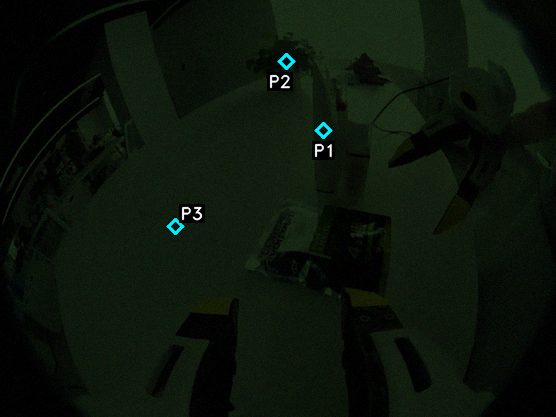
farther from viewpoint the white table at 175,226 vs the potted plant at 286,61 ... the potted plant
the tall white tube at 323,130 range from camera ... 16.3 centimetres
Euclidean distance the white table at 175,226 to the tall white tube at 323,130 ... 26.9 centimetres
